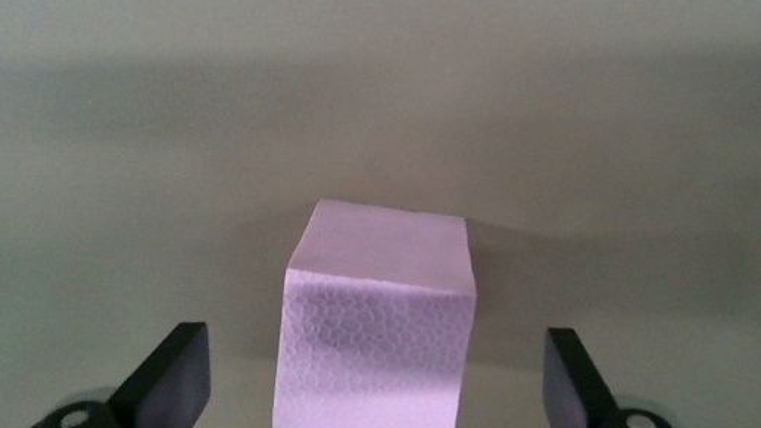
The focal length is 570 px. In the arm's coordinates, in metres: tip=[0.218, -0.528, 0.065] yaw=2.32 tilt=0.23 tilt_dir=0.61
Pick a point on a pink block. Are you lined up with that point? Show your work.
Pink block: at (379, 327)
Where the gripper would land: (378, 349)
Offset right in the image ~ 0.000 m
Offset up in the image ~ 0.007 m
Image right, in the arm's axes = (cos(yaw), sin(yaw)) = (cos(2.32), sin(2.32)) = (-0.681, 0.732)
Image up, in the arm's axes = (-sin(yaw), cos(yaw)) = (-0.732, -0.681)
Move = offset right * image right + offset up * image up = 0.000 * (-0.681, 0.732) + 0.007 * (-0.732, -0.681) = (-0.005, -0.005) m
Goal = tip + move = (0.218, -0.528) + (-0.005, -0.005) = (0.213, -0.533) m
Length of the move = sqrt((-0.005)**2 + (-0.005)**2) = 0.007 m
Lined up (within 0.02 m)? 0.007 < 0.02, so yes
